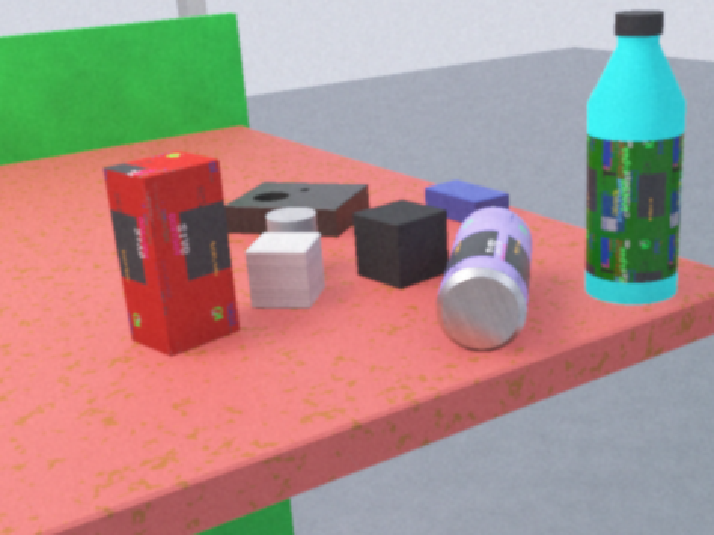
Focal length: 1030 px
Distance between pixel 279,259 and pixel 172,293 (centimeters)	8.8 centimetres
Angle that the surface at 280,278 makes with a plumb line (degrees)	0°
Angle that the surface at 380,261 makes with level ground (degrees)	90°
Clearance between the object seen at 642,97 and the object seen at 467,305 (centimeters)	3.6 centimetres
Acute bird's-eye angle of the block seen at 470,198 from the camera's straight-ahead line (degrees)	32°
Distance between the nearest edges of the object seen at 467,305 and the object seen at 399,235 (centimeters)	1.6 centimetres
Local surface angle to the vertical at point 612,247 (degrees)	0°
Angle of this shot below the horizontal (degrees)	19°
